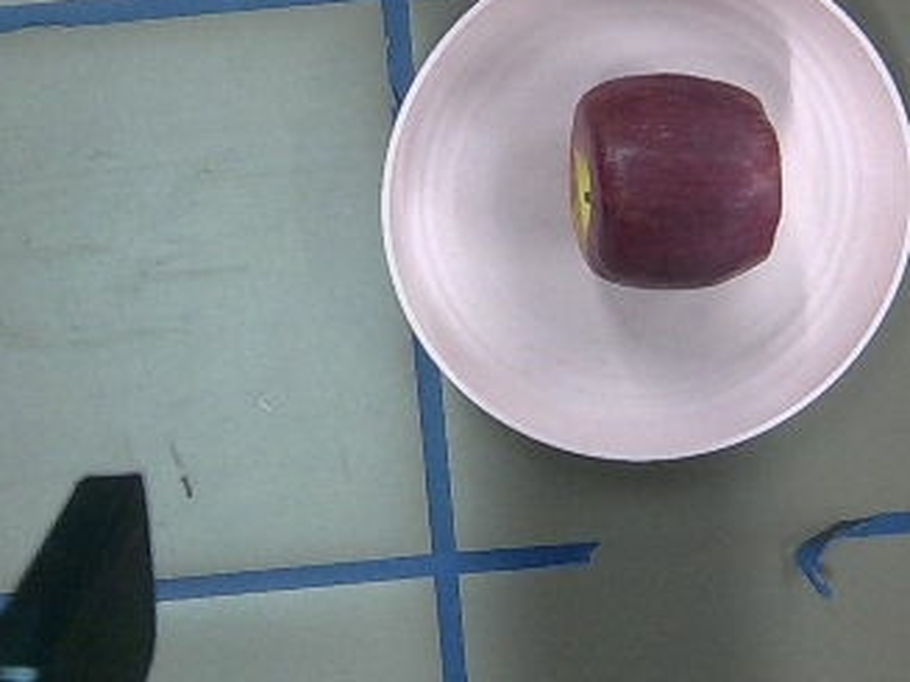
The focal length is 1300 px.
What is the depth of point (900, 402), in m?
0.525
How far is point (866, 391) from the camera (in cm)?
52.4
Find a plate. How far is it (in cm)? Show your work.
Position in the image: (594, 366)
Edges: (460, 388), (840, 8)
Apparent size = √((840 − 460)² + (388 − 8)²) = 537 px
Physical size ≈ 19.7 cm
Distance = focal length × physical size / apparent size = 1300 × 19.7 / 537 = 47.7 cm
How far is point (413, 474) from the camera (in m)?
0.530
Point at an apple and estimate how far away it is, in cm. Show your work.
Position in the image: (674, 151)
Edges: (676, 73), (676, 288)
Apparent size = 288 − 73 = 215 px
Physical size ≈ 7.3 cm
Distance = focal length × physical size / apparent size = 1300 × 7.3 / 215 = 44.1 cm
